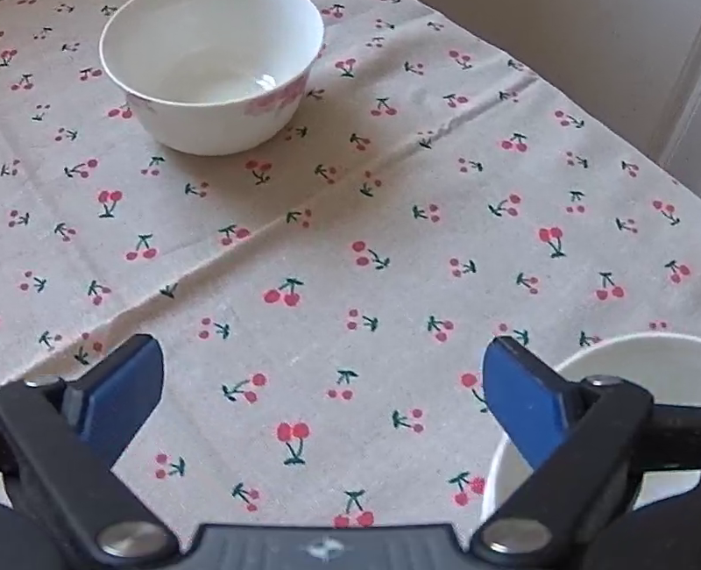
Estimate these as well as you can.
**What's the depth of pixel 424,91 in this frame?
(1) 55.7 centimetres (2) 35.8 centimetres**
(2)

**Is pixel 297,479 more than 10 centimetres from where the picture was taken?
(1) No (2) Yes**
(2)

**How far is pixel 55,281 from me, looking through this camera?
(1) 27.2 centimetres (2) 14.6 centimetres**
(1)

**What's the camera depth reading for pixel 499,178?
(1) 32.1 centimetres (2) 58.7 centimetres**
(1)

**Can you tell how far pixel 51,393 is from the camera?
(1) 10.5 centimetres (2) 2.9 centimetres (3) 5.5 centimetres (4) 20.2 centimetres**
(1)

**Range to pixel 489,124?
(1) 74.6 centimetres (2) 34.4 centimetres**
(2)

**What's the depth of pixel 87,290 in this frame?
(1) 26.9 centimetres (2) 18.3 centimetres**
(1)

